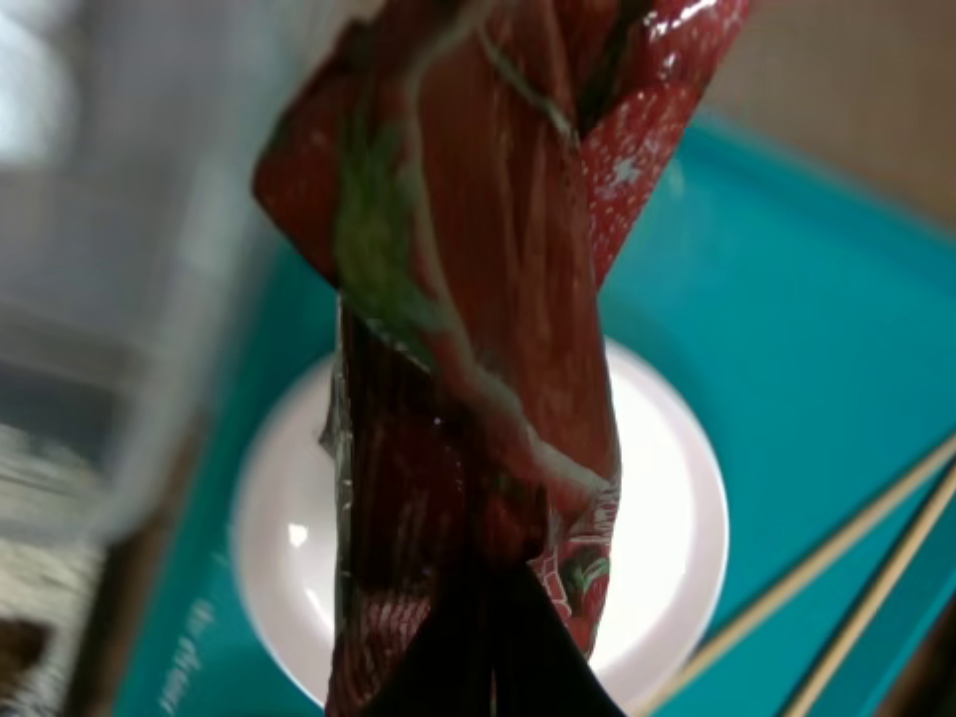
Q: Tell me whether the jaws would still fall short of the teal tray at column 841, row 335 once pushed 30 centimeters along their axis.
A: No.
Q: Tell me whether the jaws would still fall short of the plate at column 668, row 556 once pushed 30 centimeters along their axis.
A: No.
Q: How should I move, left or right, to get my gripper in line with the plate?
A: Right.
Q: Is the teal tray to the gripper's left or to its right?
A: Right.
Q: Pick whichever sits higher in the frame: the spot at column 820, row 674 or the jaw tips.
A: The jaw tips.
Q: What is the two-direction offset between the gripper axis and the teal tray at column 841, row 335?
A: 13.6 centimeters right; 3.1 centimeters down.
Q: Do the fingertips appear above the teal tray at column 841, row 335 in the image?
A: No.
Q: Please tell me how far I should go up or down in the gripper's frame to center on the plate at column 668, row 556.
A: 11.6 centimeters down.
